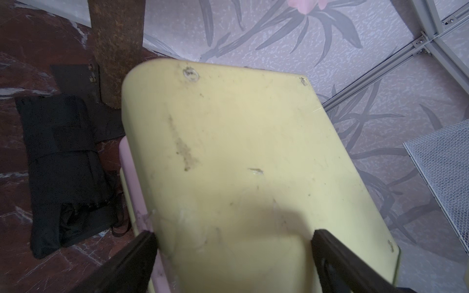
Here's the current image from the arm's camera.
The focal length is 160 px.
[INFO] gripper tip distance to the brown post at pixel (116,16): 22.4 cm
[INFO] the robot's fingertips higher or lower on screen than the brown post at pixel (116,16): lower
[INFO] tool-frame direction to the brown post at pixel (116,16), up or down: up
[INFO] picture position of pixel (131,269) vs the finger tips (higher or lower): lower
